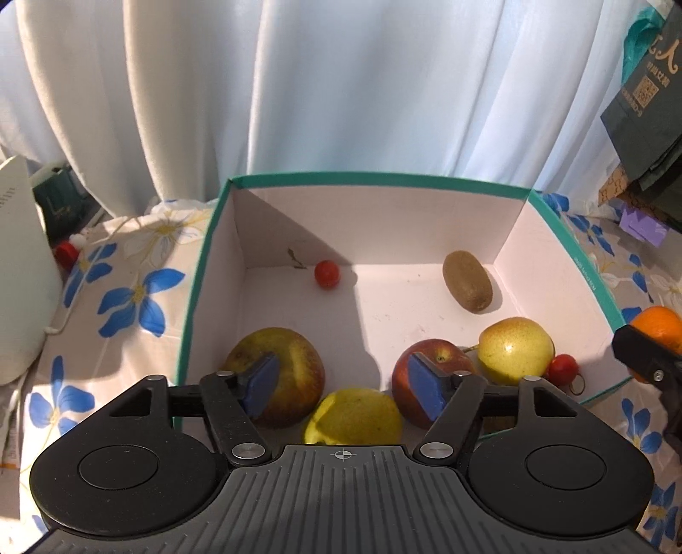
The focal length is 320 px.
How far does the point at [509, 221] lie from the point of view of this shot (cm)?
29.3 centimeters
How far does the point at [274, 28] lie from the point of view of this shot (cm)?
24.8 centimeters
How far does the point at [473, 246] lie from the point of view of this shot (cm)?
31.8 centimeters
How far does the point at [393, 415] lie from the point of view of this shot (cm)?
17.3 centimeters
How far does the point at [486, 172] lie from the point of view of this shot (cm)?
47.6 centimeters
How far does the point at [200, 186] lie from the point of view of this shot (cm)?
38.8 centimeters
